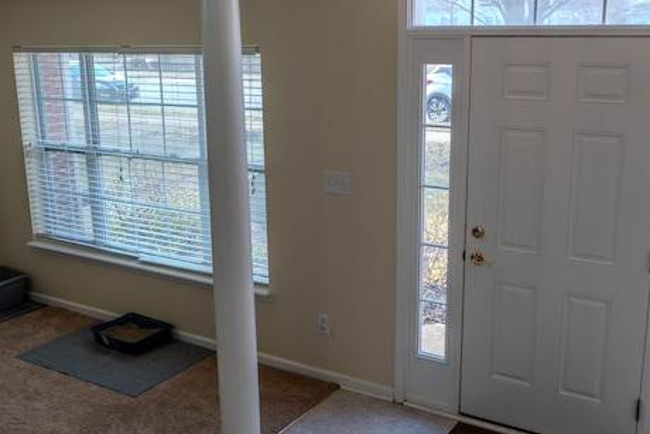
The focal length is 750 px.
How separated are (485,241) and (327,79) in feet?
3.64

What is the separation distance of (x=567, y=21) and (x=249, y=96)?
171 cm

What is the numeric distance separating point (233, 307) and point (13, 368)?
1829 mm

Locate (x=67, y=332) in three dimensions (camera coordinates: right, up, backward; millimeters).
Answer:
(-1627, -731, -4784)

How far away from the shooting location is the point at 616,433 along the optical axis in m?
3.29

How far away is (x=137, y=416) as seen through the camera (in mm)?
3753

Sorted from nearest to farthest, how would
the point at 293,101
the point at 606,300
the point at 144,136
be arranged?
1. the point at 606,300
2. the point at 293,101
3. the point at 144,136

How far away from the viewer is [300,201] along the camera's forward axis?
155 inches

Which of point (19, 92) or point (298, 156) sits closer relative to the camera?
point (298, 156)

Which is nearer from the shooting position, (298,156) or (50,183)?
(298,156)

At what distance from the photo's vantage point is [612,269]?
10.4 feet

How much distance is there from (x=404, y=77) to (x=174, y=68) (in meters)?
1.48

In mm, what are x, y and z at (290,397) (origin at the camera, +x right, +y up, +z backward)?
(-179, -942, -3912)

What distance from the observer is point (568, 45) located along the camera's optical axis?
120 inches

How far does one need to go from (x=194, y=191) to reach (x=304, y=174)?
0.85 metres

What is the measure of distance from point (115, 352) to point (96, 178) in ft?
3.79

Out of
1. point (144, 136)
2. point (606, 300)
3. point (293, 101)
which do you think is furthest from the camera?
point (144, 136)

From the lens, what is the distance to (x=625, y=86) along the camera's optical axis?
9.73 ft

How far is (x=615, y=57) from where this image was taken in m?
2.96

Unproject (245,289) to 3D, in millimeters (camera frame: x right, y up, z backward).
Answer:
(-343, -310, -3229)

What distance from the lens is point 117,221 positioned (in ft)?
15.9

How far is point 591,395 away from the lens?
3322 millimetres

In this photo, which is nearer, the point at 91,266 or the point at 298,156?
the point at 298,156
